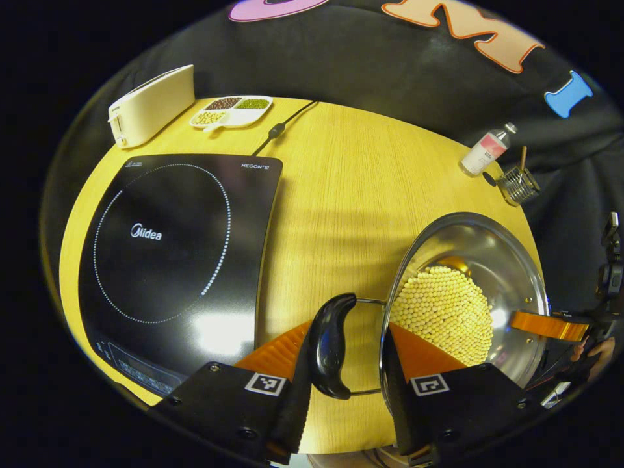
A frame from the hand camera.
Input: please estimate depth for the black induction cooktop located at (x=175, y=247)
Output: About 6.8in.
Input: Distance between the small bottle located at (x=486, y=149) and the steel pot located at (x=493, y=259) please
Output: About 11.8in.
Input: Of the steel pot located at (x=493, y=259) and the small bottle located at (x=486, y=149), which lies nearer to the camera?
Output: The steel pot.
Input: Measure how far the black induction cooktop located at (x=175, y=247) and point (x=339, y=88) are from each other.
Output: About 18.6in.
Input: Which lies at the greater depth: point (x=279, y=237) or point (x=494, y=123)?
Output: Point (x=494, y=123).
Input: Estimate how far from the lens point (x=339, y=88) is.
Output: About 14.3in.
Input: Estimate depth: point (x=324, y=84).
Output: About 14.1in.
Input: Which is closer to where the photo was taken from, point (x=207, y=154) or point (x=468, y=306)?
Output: Point (x=468, y=306).
